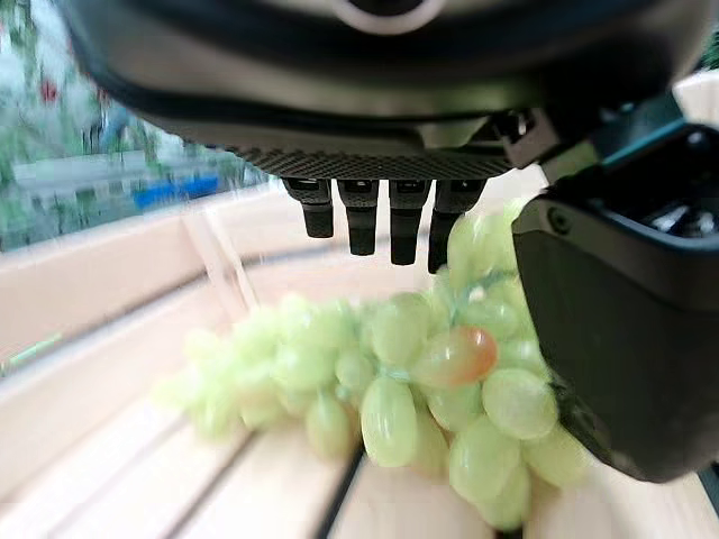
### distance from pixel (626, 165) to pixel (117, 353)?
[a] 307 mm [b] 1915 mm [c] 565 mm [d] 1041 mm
a

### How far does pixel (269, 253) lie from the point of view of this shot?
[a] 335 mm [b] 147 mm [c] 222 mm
a

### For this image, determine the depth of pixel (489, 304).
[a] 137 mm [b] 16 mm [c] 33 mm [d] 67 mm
a

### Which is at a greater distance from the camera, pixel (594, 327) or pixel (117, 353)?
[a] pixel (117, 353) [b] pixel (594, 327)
a

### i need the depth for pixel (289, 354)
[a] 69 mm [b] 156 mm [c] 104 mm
b

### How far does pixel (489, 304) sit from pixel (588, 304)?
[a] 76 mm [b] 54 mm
a

